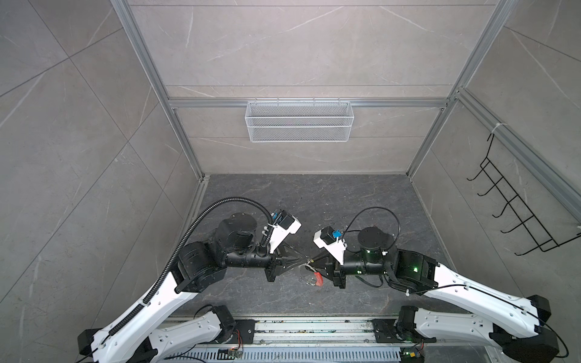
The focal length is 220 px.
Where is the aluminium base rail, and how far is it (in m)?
(278, 340), 0.745 m
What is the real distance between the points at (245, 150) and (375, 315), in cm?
92.5
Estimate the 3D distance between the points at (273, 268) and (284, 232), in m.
0.08
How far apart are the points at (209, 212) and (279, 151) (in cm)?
78.7
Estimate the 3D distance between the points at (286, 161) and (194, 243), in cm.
81.6
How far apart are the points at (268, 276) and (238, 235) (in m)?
0.13
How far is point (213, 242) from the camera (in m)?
0.44
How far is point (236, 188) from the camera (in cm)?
117.1
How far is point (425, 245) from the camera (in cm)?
96.2
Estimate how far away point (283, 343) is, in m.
0.74
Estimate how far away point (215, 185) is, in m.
1.18
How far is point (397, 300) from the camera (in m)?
0.82
